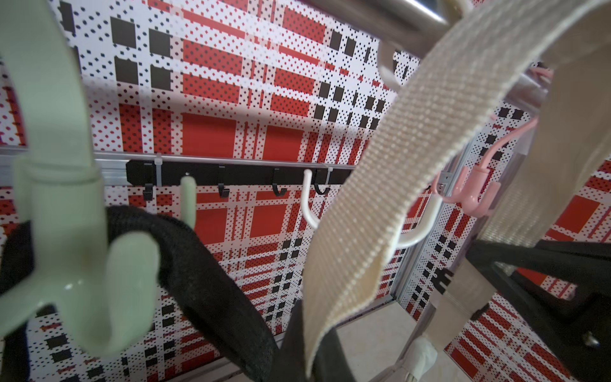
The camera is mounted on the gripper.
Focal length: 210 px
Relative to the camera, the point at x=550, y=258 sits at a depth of 125 mm.
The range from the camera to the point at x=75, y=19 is 202 mm.
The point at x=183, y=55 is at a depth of 252 mm.
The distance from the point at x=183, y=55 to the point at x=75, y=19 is 88 mm.
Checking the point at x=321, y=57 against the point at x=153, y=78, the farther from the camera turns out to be the point at x=321, y=57.
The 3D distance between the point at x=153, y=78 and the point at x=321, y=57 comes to 231 mm.
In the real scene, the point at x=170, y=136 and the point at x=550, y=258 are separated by 371 mm, point to point.
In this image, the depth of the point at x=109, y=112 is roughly 241 mm.
